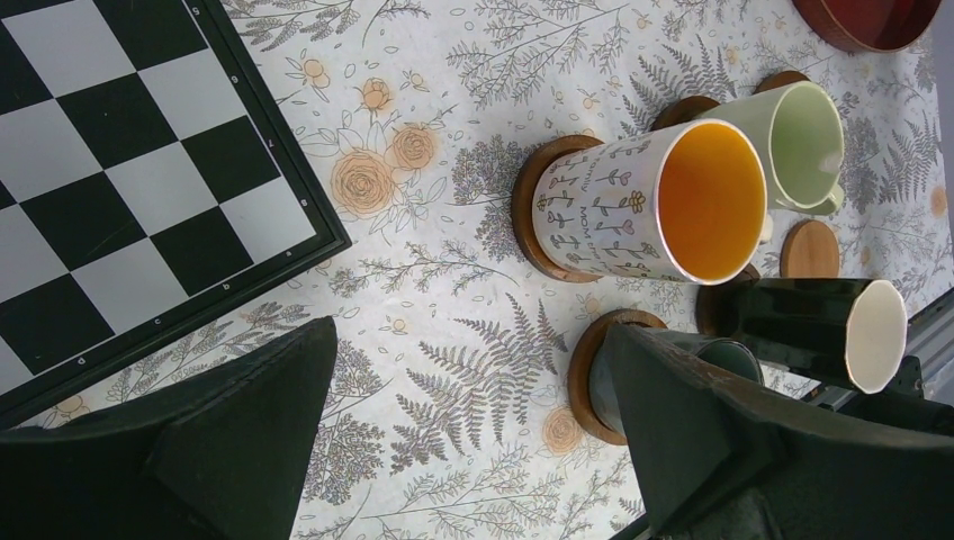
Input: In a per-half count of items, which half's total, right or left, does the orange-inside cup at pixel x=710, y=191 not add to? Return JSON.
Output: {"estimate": "left"}
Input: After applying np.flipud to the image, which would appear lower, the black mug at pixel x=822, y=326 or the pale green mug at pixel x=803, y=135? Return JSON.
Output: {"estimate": "the pale green mug"}
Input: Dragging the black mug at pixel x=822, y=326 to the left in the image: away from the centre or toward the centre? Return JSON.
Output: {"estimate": "toward the centre"}
